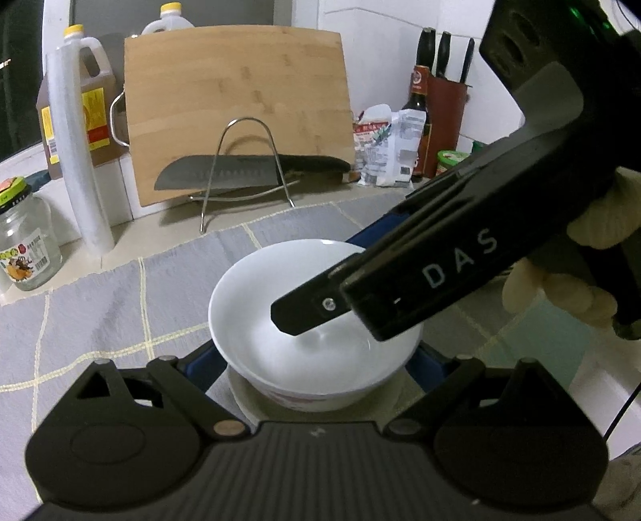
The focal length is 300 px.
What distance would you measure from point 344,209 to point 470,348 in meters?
0.283

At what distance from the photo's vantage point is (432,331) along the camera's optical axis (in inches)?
10.60

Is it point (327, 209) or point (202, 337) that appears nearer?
point (202, 337)

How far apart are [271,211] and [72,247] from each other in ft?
1.109

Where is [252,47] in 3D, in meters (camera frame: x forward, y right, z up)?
(0.343, -0.096, 0.323)

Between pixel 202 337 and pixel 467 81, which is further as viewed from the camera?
pixel 467 81

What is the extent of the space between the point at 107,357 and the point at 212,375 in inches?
7.30

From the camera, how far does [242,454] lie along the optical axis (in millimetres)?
50

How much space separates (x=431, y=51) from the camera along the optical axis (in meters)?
0.472

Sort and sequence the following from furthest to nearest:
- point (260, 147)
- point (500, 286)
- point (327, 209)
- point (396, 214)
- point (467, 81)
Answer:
point (467, 81)
point (327, 209)
point (260, 147)
point (500, 286)
point (396, 214)

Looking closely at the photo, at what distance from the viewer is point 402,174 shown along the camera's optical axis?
1.710ft

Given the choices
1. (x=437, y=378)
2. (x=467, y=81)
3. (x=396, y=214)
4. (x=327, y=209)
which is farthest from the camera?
(x=467, y=81)

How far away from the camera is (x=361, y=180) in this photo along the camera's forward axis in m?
0.540

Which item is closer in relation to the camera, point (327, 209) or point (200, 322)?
point (200, 322)

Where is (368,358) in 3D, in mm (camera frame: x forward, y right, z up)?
(163, 29, -51)

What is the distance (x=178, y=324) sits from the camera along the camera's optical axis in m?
0.261

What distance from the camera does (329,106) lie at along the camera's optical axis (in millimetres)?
435

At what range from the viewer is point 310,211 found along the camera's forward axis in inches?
17.43

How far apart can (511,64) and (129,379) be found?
0.200m

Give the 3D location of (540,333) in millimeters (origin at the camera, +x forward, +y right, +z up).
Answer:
(260, 250, -73)

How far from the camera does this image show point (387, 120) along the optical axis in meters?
0.500

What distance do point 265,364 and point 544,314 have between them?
330mm

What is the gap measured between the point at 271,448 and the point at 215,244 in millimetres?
346
